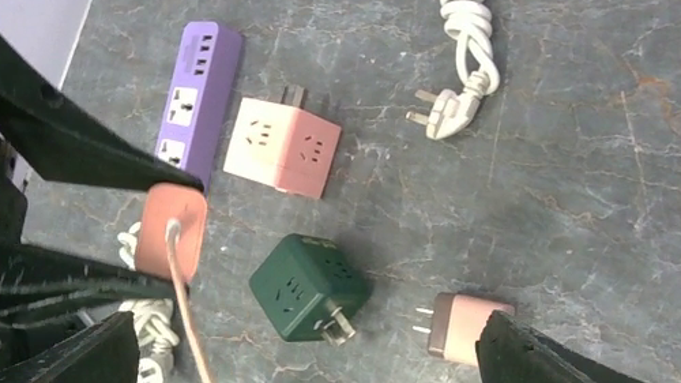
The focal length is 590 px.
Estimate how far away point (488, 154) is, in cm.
38.8
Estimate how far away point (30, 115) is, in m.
0.21
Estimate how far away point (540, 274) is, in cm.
36.2
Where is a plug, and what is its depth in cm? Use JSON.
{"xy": [459, 315], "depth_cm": 36.2}
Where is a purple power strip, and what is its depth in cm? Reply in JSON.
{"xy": [210, 42], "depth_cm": 52.0}
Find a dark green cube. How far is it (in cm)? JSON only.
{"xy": [307, 282], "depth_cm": 39.8}
